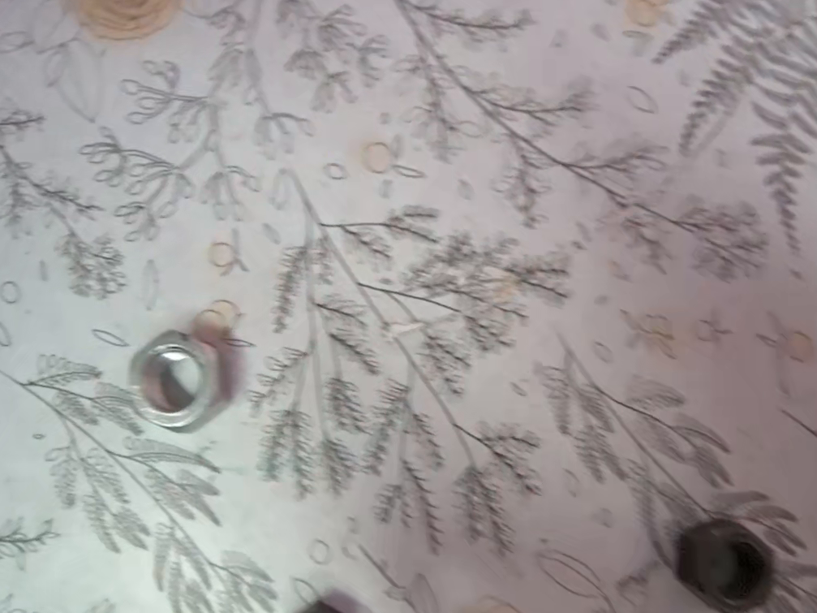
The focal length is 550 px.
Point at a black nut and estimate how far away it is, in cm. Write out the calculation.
Location: (721, 567)
Opposite edges: (697, 595), (752, 533)
Span in pixels = √((752 − 697)² + (595 − 533)²) = 83 px
Actual span ≈ 2.1 cm
Depth = focal length × actual span / span in pixels = 550 × 2.1 / 83 = 13.9 cm
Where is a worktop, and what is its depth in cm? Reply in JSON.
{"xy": [462, 198], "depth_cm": 16.6}
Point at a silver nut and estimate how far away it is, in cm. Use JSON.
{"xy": [178, 381], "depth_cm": 15.2}
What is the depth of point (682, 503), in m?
0.158
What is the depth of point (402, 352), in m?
0.162
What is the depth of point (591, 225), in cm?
16.6
